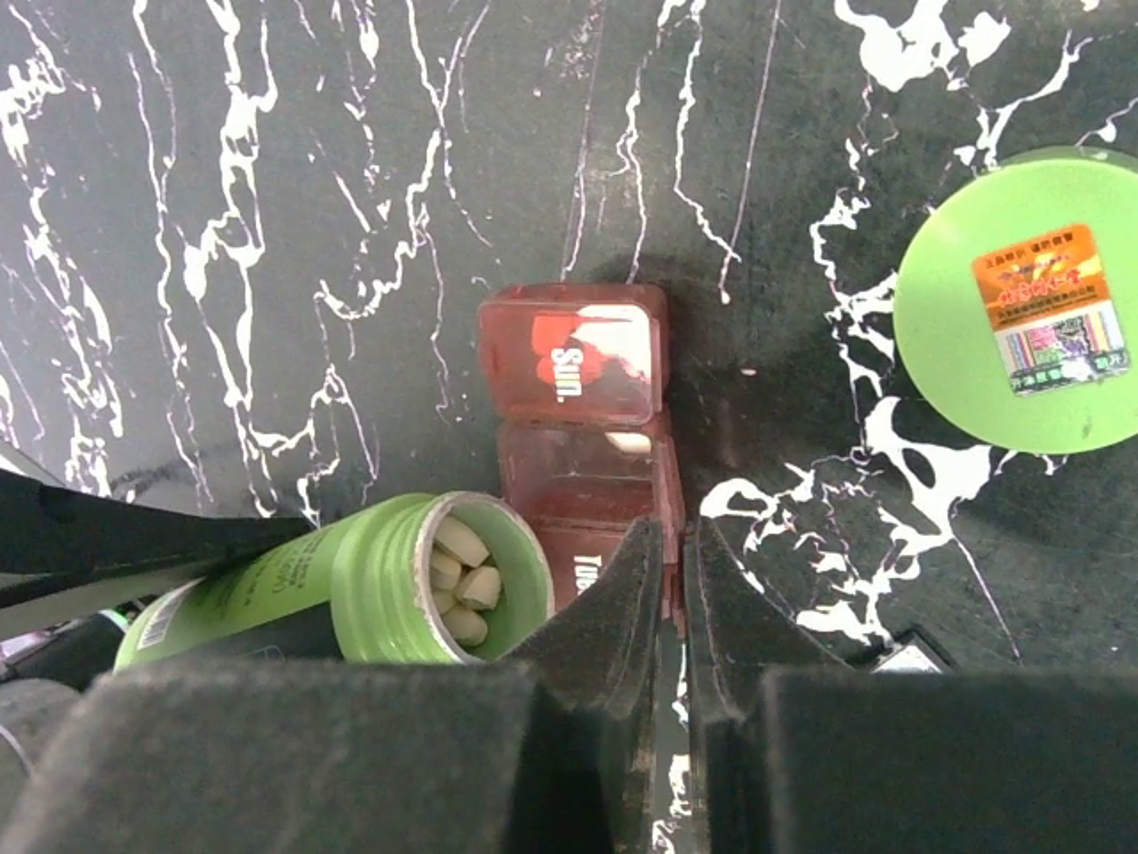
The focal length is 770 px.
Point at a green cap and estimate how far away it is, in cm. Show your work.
Location: (1057, 303)
Opposite edges: (1003, 165), (1113, 441)
Span in pixels = √((1113 − 1003)² + (441 − 165)²) = 297 px
Physical span ≈ 4.9 cm
Distance from the camera = focal length × physical span / span in pixels = 770 × 4.9 / 297 = 12.7 cm
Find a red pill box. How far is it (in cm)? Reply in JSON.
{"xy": [569, 337], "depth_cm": 16.3}
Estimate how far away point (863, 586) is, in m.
0.185
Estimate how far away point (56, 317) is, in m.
0.344
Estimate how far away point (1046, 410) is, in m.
0.130
